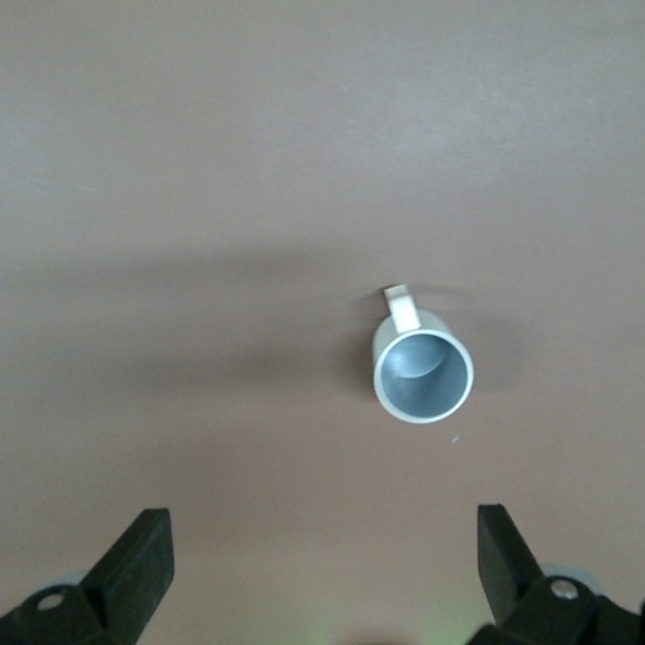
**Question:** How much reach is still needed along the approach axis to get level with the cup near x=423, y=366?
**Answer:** 34.4 centimeters ahead.

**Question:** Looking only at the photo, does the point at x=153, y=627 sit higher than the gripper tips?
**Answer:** No.

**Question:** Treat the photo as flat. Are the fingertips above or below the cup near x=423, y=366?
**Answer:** The fingertips appear below the cup near x=423, y=366 in the photo.

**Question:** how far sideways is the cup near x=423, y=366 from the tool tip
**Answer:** Roughly 7.6 centimeters to the right.

